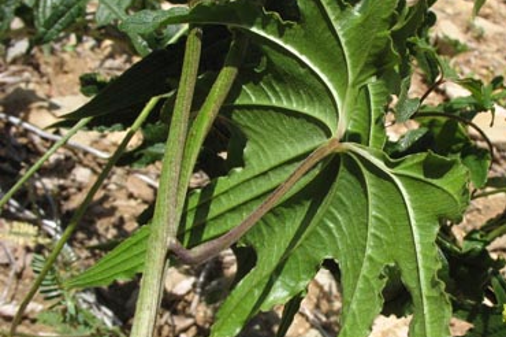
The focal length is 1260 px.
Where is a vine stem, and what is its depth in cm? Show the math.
Location: (81, 214)
Endpoints: (10, 334), (157, 96)
Span in pixels = √((157 − 10)² + (334 − 96)²) = 280 px
Actual span ≈ 6.7 cm
Distance = focal length × actual span ÷ span in pixels = 1260 × 6.7 ÷ 280 = 30.1 cm
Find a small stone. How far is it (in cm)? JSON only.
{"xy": [505, 132], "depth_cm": 50.1}
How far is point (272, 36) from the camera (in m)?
0.267
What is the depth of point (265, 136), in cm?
28.2
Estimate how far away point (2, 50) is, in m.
0.458
